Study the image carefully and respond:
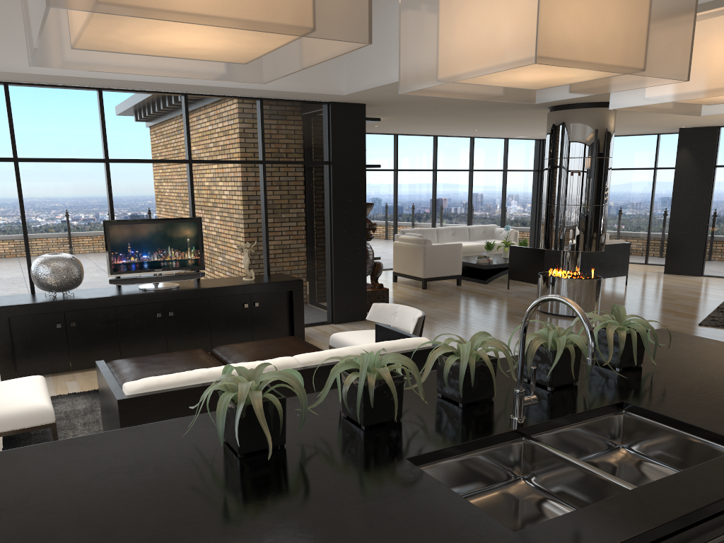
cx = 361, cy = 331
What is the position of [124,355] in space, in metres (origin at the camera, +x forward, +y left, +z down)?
(6.27, 2.39, 0.24)

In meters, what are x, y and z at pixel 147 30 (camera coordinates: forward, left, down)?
(1.16, 0.40, -0.56)

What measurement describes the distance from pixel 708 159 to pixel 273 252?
8627mm

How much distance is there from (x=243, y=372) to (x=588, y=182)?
721 cm

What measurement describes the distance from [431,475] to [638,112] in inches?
349

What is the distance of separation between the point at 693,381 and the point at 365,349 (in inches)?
77.6

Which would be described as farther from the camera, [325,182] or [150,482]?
[325,182]

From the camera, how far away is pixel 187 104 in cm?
671

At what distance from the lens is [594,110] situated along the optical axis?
7.72 m

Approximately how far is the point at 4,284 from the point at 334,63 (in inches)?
163

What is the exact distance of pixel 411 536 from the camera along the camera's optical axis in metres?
1.31

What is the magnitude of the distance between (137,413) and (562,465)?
221 centimetres

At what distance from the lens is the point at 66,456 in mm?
1712

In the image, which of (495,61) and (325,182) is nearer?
(495,61)

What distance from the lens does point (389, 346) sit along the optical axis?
395 cm

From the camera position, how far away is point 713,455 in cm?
186

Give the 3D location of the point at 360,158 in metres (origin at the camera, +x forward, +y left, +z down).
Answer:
(7.81, 0.01, -2.17)

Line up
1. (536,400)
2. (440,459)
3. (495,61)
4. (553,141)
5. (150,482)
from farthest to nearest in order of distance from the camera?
(553,141) → (536,400) → (440,459) → (150,482) → (495,61)

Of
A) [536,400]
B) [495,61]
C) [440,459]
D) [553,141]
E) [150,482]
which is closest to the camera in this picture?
[495,61]

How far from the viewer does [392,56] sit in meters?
6.05

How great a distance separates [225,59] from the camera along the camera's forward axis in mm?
1442

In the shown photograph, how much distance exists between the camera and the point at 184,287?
256 inches

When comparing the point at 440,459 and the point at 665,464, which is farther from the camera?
the point at 665,464
